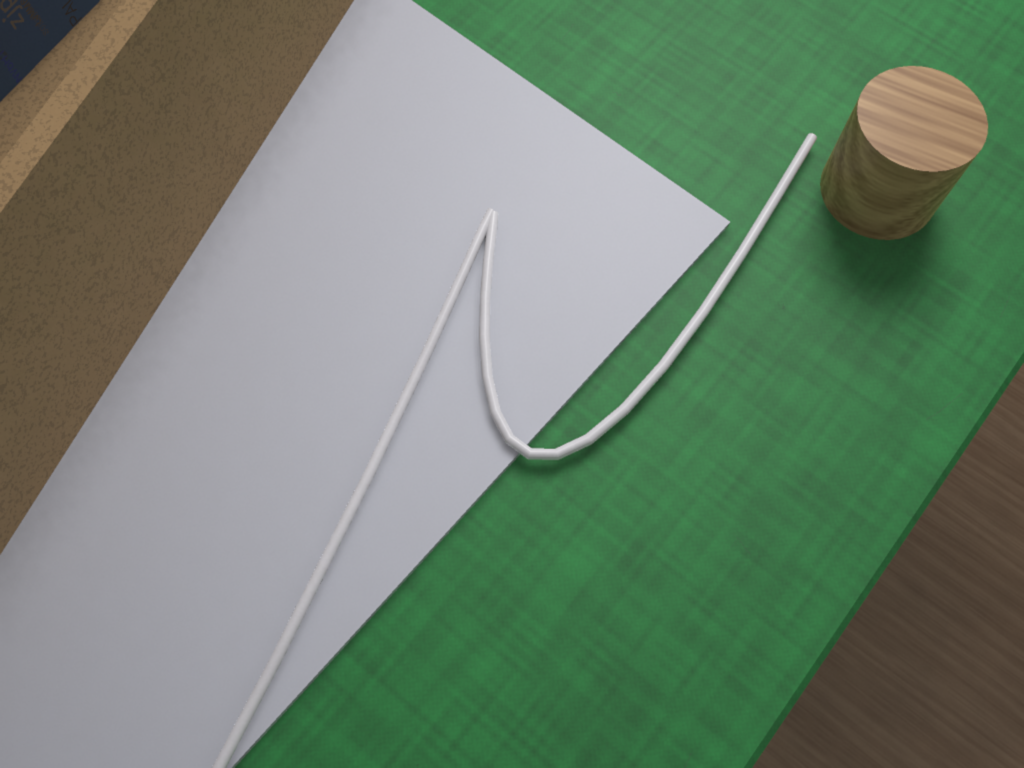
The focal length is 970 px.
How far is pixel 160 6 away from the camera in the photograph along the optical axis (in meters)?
0.235

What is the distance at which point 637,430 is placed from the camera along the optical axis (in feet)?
0.895

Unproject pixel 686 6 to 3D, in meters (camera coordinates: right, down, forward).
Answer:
(0.060, -0.129, 0.332)

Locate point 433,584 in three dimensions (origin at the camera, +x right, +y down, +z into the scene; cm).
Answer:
(-2.1, 5.3, 25.6)

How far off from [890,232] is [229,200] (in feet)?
0.661

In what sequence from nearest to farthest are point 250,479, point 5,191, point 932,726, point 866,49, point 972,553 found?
point 5,191, point 250,479, point 866,49, point 932,726, point 972,553

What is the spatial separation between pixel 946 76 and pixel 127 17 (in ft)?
0.720

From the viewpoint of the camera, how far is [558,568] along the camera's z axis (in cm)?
25.8

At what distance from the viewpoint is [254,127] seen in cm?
29.9

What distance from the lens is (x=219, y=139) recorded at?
0.282 metres

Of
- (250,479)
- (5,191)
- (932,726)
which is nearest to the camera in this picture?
(5,191)

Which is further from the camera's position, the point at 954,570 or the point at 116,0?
the point at 954,570

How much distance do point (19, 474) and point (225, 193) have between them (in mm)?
102

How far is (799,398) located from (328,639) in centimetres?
14.5

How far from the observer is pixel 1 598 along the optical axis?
25.3cm

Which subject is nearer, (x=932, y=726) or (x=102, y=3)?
(x=102, y=3)

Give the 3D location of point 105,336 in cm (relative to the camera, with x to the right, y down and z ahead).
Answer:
(-11.1, -1.3, 26.5)

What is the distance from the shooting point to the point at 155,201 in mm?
264

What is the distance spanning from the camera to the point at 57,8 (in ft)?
1.020

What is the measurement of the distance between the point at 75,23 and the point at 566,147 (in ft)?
0.551

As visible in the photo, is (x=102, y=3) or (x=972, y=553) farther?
(x=972, y=553)

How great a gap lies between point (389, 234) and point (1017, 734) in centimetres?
84.7

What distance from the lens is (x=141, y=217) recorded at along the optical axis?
0.260 metres
